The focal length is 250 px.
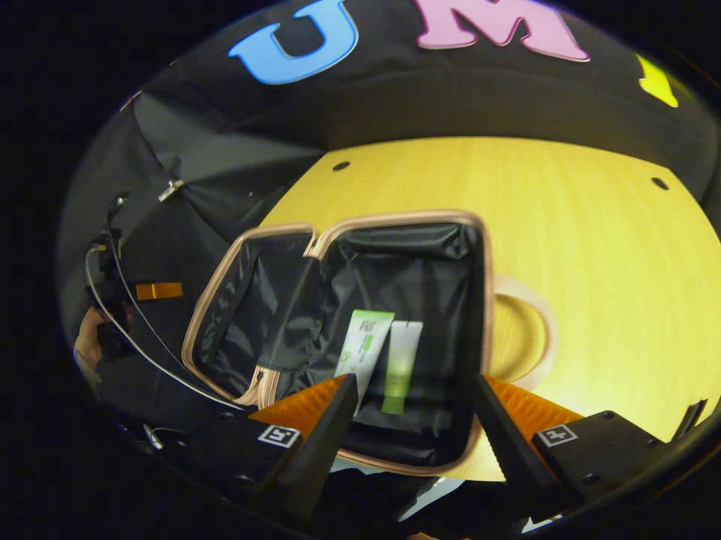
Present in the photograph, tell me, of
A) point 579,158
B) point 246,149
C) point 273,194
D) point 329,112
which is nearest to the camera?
point 579,158

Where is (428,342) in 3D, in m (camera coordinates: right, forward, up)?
(0.072, 0.244, -0.091)

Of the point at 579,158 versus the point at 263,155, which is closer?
the point at 579,158

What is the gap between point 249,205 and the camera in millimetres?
707

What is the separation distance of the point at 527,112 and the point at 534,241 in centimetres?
39.2

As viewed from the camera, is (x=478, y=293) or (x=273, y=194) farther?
(x=273, y=194)

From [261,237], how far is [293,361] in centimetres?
29.5

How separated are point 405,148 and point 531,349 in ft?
1.92

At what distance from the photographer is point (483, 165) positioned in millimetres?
400

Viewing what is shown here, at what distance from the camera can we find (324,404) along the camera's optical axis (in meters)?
0.11

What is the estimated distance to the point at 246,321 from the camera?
38.7 cm

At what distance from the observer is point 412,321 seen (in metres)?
0.27

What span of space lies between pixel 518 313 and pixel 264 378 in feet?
0.99

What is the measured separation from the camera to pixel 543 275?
0.23m

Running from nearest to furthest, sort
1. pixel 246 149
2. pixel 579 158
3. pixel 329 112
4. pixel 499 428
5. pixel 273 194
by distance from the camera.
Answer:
1. pixel 499 428
2. pixel 579 158
3. pixel 329 112
4. pixel 246 149
5. pixel 273 194

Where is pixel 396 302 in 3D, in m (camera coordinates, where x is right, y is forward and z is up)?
(0.044, 0.295, -0.047)

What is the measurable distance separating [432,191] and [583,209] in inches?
11.07

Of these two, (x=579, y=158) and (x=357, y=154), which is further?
(x=357, y=154)

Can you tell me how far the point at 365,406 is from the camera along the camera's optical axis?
0.737 feet

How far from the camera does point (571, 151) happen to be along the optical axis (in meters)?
0.33

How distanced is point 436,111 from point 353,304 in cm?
52.5

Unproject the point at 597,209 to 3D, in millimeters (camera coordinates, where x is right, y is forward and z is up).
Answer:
(389, 239, 127)

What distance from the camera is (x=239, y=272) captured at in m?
0.45
